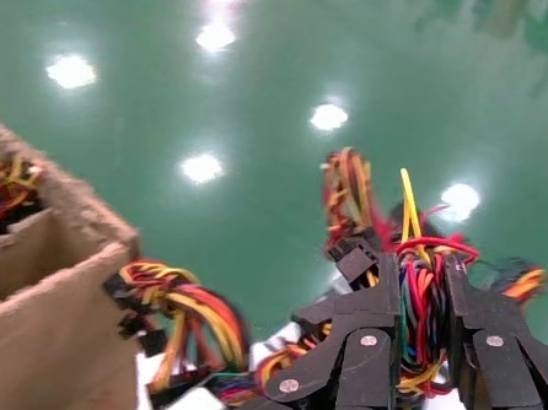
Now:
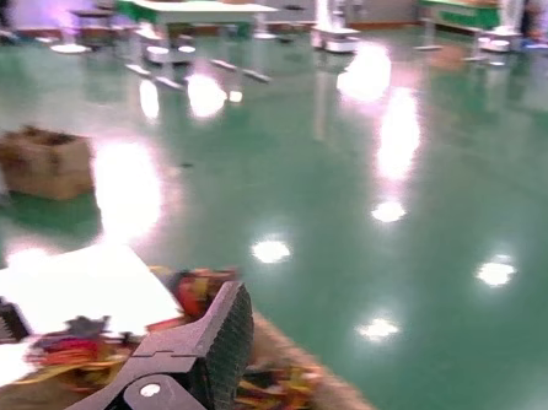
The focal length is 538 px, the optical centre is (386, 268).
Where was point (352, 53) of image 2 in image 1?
out of view
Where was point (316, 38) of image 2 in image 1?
out of view
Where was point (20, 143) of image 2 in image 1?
out of view
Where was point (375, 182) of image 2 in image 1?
[200, 0]
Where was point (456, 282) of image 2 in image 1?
[283, 122]
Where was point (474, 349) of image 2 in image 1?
[294, 189]
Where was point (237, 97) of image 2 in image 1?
out of view
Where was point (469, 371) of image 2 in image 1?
[287, 210]
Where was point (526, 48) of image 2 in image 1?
out of view
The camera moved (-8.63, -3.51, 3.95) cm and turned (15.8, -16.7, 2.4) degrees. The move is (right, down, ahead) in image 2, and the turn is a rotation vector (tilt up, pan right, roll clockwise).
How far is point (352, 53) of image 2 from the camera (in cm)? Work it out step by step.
Match in image 1: out of view, so can't triangulate
Estimated depth ≈ 707.3 cm
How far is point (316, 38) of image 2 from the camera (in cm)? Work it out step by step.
Match in image 1: out of view, so can't triangulate
Estimated depth ≈ 728.4 cm
